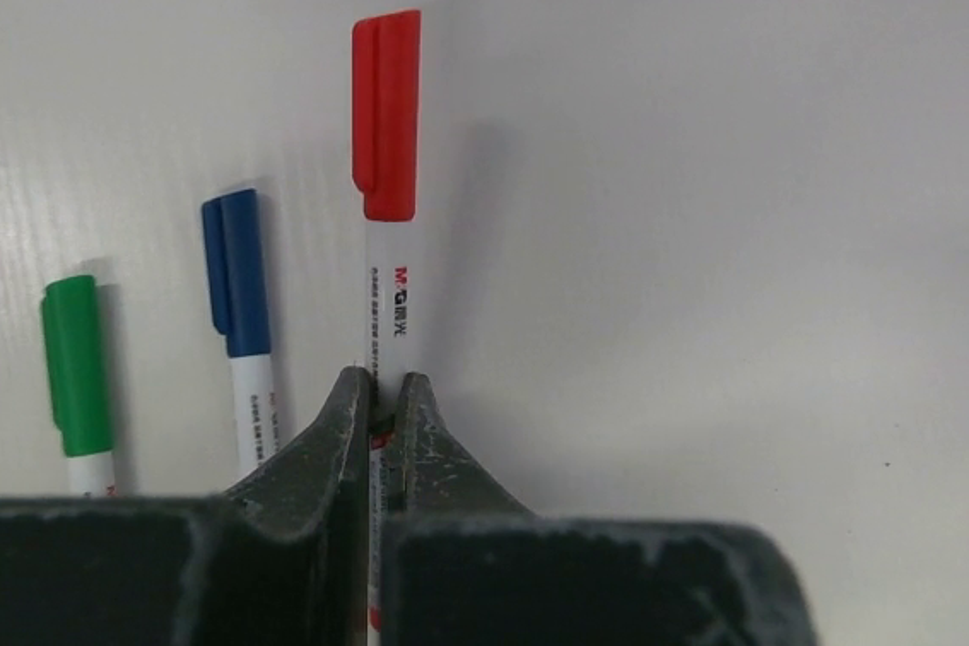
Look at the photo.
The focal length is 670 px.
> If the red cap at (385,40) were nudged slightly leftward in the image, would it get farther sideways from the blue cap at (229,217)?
no
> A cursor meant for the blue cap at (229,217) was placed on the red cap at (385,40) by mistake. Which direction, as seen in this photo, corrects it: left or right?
left
